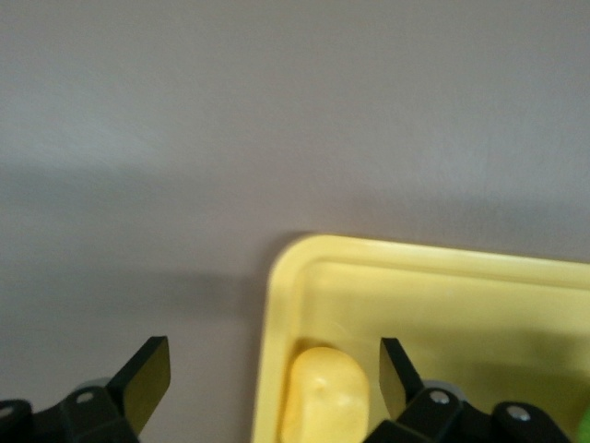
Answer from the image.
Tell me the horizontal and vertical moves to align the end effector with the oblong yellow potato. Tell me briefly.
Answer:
Jog 1.2 in right and 2.6 in down.
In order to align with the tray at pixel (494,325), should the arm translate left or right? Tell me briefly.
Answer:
I'd say right.
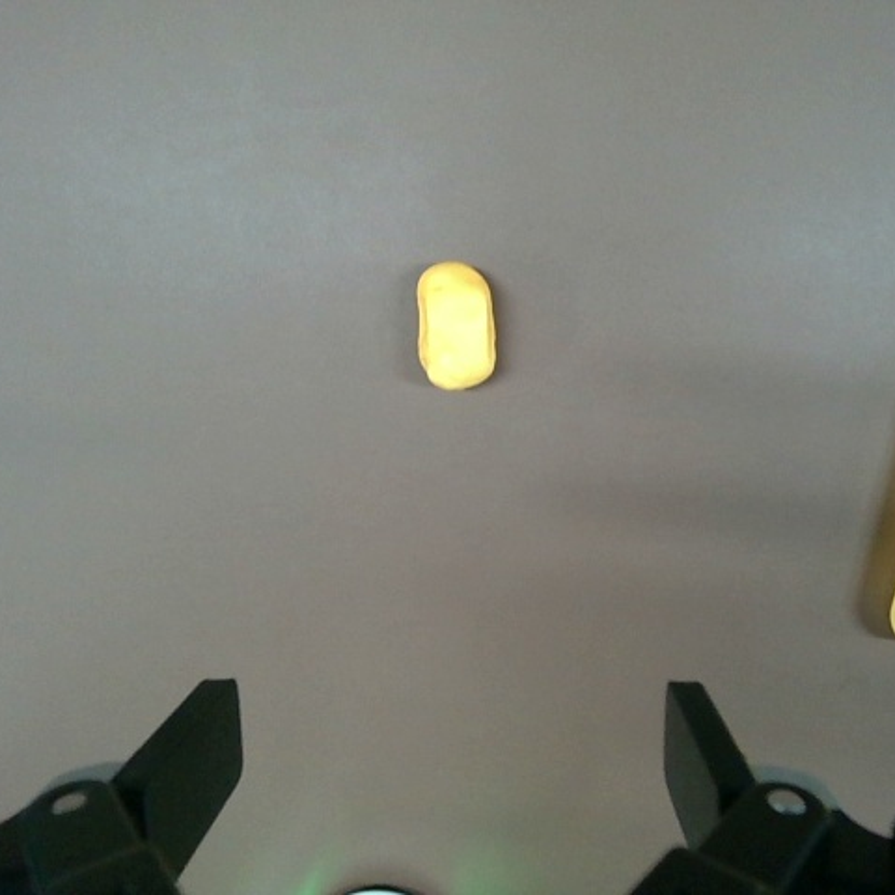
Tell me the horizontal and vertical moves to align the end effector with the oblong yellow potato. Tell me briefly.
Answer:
Jog 0.9 in left and 5.5 in up.
